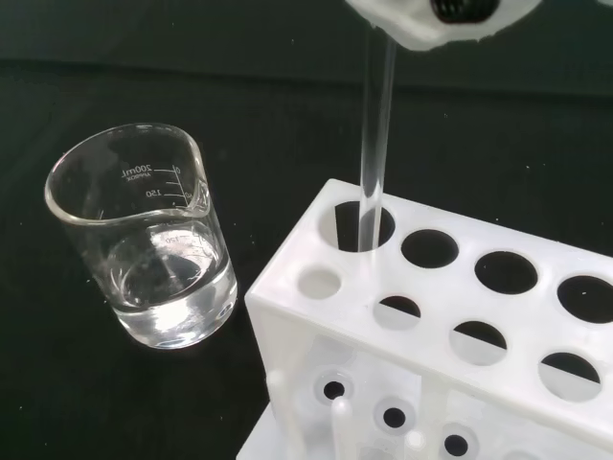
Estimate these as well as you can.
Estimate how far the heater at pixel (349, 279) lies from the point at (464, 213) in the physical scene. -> No heater in view, so I can't say.
